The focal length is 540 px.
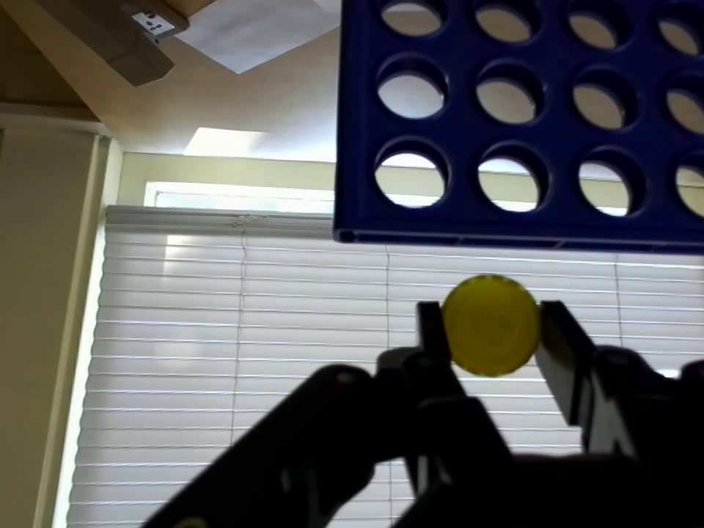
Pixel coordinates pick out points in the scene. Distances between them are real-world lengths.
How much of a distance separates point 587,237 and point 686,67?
0.077 metres

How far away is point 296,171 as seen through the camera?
0.783 m

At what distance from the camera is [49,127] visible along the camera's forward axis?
73.7 cm

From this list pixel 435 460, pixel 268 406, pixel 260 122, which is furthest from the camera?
pixel 268 406

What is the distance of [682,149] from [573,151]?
4.0 cm

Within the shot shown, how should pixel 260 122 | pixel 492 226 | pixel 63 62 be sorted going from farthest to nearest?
1. pixel 260 122
2. pixel 63 62
3. pixel 492 226

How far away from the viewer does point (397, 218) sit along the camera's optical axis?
17.3cm

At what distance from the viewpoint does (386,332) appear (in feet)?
2.343

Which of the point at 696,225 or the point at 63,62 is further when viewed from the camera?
the point at 63,62

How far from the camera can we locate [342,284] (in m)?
0.727

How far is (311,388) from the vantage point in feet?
0.373

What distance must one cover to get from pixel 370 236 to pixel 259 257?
0.569 metres

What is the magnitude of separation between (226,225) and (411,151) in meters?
0.579

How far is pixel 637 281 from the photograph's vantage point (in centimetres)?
74.2

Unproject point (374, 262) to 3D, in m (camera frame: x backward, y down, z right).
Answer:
(-0.735, -0.001, 0.031)

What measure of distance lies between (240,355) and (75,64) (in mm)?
369

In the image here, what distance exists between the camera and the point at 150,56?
42.1 cm

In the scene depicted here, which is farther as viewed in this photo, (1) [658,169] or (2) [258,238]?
(2) [258,238]

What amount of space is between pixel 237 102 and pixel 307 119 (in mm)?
77

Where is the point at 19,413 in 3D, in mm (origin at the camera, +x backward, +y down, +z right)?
(-657, 173, -383)

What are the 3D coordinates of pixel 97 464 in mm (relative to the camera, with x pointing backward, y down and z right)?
(-673, 241, -304)

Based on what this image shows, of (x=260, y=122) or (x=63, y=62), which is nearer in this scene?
(x=63, y=62)

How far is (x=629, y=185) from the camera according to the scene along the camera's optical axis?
0.611ft
